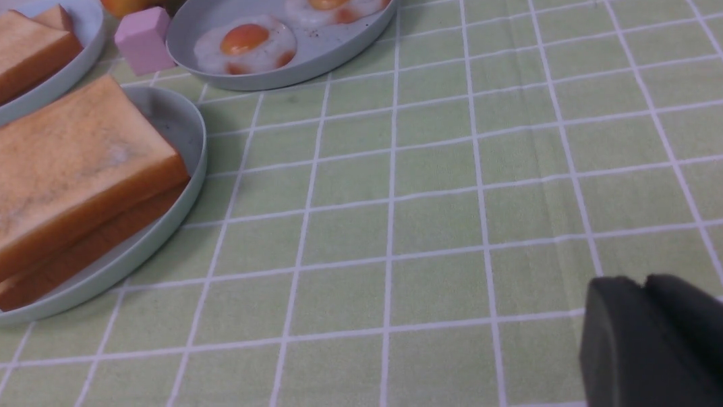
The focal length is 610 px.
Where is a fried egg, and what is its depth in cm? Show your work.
Pixel: (247, 46)
Endpoints: (194, 52), (294, 39)
Apparent span = sqrt((294 - 194)^2 + (52 - 39)^2) = 101 px
Actual span: about 8.2 cm
Depth = focal length * actual span / apparent span = 610 * 8.2 / 101 = 49.5 cm
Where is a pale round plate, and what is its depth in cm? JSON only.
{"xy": [82, 7], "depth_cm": 57.7}
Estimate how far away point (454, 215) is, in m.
0.315
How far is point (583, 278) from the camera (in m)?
0.272
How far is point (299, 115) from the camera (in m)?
0.407
